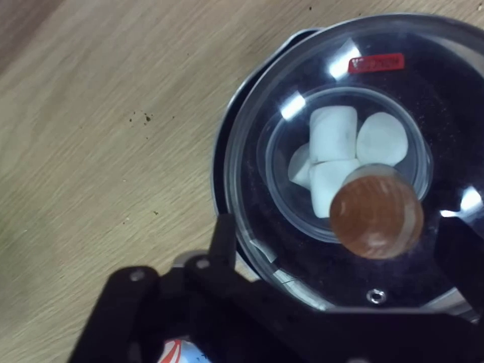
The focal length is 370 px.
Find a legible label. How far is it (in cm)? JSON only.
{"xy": [382, 62], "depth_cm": 18.0}
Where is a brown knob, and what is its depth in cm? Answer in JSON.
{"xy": [391, 232], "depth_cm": 15.2}
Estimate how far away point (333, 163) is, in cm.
20.5
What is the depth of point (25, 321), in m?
0.366
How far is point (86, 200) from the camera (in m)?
0.324
